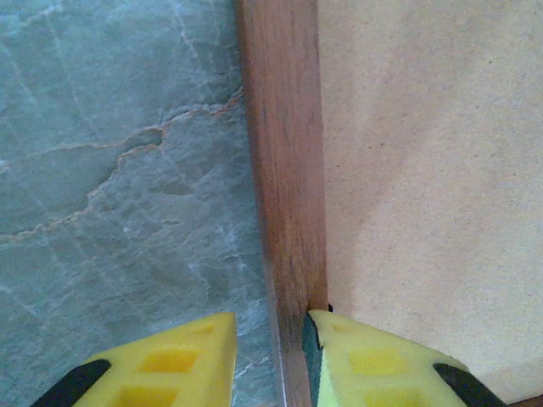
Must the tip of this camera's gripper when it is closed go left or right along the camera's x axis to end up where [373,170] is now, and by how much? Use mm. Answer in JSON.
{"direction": "right", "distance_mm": 29}

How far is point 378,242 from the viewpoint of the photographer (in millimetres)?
105

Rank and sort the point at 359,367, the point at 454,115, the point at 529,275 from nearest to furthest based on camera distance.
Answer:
the point at 359,367 → the point at 454,115 → the point at 529,275

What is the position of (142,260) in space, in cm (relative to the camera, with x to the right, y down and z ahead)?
(-3.5, 1.6, 9.3)

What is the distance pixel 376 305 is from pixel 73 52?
11.3 centimetres

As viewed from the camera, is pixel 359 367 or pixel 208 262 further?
pixel 208 262

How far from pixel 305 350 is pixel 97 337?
0.062 metres

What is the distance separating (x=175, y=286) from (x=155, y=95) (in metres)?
0.053

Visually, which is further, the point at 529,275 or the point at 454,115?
the point at 529,275

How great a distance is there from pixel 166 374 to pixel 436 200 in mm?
90

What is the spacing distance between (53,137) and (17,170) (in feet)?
0.039

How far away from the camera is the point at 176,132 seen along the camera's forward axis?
83 mm

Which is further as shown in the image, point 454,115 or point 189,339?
point 454,115

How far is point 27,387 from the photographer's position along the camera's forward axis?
0.099m

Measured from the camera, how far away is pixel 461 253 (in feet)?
0.372

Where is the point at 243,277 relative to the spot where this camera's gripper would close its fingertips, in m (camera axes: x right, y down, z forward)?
(-0.009, -0.012, 0.008)

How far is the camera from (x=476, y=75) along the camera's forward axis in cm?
9.2

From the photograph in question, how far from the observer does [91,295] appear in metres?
0.093

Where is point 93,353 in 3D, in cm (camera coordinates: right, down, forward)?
(-5.3, 4.5, 10.0)

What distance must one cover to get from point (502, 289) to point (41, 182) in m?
0.152

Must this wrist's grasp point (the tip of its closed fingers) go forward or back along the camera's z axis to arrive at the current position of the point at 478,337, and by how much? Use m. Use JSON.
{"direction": "forward", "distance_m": 0.035}

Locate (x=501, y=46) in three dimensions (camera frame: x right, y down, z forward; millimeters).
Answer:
(64, -43, 90)

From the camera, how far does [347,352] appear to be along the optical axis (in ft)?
0.227

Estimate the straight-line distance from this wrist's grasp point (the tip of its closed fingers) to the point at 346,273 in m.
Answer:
0.030

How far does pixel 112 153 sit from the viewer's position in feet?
0.267

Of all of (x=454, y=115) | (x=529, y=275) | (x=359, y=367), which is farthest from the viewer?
(x=529, y=275)

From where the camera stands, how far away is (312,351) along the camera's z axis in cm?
8.0
